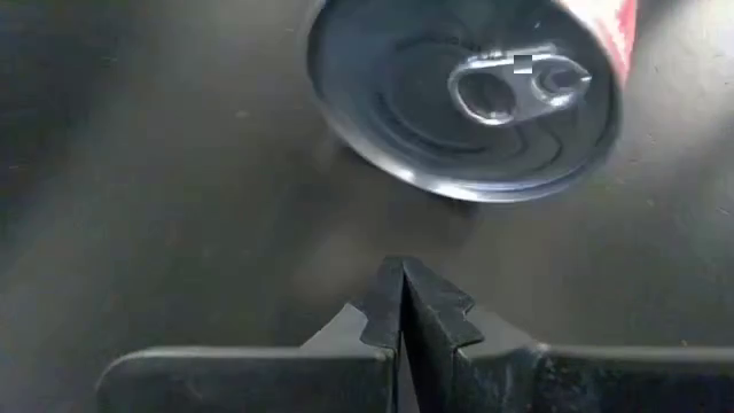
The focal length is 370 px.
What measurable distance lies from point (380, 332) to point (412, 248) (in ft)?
0.238

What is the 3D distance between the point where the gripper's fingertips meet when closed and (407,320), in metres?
0.022

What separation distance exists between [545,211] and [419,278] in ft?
0.276

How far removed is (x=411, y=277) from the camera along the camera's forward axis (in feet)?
0.290

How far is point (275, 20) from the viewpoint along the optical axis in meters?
0.155

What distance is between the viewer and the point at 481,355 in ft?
0.183

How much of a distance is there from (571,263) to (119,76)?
0.185 m

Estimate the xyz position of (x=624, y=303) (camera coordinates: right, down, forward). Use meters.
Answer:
(0.097, 0.036, 0.140)

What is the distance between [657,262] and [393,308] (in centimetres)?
13.4

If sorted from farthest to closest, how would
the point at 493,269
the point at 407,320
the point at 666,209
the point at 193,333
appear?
the point at 666,209
the point at 493,269
the point at 193,333
the point at 407,320

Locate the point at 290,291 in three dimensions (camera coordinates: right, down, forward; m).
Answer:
(-0.026, 0.027, 0.123)

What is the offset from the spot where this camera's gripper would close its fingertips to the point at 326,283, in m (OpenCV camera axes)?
(-0.025, 0.006, 0.016)

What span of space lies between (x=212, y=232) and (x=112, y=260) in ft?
0.103

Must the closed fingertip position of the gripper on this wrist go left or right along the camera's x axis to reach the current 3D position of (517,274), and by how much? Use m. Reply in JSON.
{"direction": "right", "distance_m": 0.045}

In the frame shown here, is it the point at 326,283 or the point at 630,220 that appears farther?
the point at 630,220

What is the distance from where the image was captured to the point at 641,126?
0.168 m

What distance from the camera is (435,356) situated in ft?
0.232

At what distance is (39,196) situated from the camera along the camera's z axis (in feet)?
0.394

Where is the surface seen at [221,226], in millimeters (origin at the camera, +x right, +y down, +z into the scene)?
(-50, 6, 126)

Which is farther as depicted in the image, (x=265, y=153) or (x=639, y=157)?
(x=639, y=157)

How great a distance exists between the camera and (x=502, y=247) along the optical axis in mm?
139

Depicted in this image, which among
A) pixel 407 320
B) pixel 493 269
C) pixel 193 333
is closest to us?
pixel 407 320

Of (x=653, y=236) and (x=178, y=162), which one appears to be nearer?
(x=178, y=162)

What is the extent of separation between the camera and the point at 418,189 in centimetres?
14.1

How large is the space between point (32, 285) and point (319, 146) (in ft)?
0.329

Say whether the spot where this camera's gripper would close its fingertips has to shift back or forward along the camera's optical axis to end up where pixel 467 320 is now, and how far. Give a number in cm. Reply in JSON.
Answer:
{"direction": "back", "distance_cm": 4.2}

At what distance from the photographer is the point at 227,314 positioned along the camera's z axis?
118 millimetres
